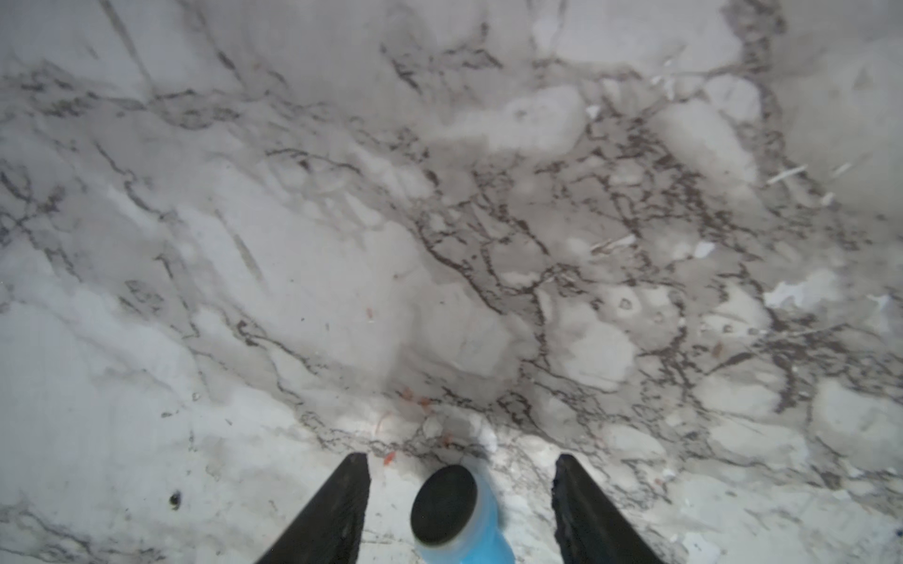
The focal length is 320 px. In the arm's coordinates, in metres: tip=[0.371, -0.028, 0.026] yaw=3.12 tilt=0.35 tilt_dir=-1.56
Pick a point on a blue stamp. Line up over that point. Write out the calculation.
Blue stamp: pixel (456, 517)
Where the gripper would land: (456, 435)
Offset right in the image ≈ 0.000 m
Offset up in the image ≈ -0.015 m
Image right, in the arm's axes = (cos(yaw), sin(yaw)) = (cos(3.12), sin(3.12)) = (-1.000, 0.022)
Image up, in the arm's axes = (-sin(yaw), cos(yaw)) = (-0.022, -1.000)
Move = offset right · image right + offset up · image up = 0.000 · (-1.000, 0.022) + (-0.015) · (-0.022, -1.000) = (0.000, 0.015) m
New position = tip + move = (0.371, -0.028) + (0.000, 0.015) = (0.371, -0.013) m
Distance to move = √(0.000² + 0.015²) = 0.015 m
Lined up before the move (within 0.02 m)? 0.015 < 0.02, so yes
